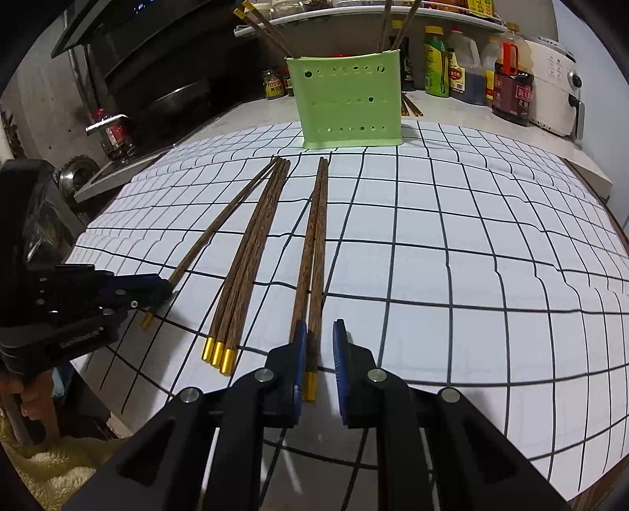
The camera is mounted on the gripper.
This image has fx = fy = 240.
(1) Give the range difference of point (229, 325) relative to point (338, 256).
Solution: -2.6 centimeters
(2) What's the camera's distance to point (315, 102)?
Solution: 25.2 centimeters
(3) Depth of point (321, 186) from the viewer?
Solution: 23.1 centimeters
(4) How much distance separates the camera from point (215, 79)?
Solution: 58.7 centimeters
